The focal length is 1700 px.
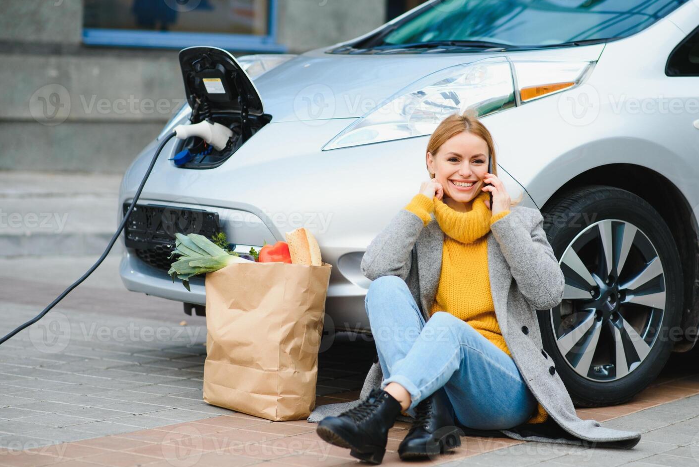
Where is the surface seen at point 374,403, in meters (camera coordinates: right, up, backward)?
(0.07, -0.50, -4.99)

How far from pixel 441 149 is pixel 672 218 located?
147 cm

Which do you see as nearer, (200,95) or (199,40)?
(200,95)

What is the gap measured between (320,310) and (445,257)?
1.58ft

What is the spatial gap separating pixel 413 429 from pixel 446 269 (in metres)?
0.66

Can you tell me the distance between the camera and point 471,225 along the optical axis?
217 inches

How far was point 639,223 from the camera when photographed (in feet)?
20.7

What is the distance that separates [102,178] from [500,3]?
1074 cm

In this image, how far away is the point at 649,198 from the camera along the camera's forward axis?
6.65 metres

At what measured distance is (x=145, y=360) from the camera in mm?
7668

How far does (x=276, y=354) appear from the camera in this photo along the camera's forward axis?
5.68 m

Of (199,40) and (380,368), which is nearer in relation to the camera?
(380,368)

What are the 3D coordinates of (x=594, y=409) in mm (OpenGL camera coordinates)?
(908, -654, -6295)

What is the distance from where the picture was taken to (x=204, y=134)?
260 inches

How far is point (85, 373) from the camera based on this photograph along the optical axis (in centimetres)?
714

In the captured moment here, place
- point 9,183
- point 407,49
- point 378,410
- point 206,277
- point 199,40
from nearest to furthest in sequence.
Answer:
point 378,410 → point 206,277 → point 407,49 → point 9,183 → point 199,40

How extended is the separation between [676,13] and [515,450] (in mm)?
2102

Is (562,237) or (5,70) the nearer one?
(562,237)

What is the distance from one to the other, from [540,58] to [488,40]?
0.89 meters

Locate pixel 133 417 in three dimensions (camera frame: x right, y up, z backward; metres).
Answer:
(-0.75, -0.64, -5.90)

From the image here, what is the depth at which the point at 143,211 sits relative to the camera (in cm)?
679

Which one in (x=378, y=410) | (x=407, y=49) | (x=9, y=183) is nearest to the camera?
(x=378, y=410)

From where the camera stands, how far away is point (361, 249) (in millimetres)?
5812
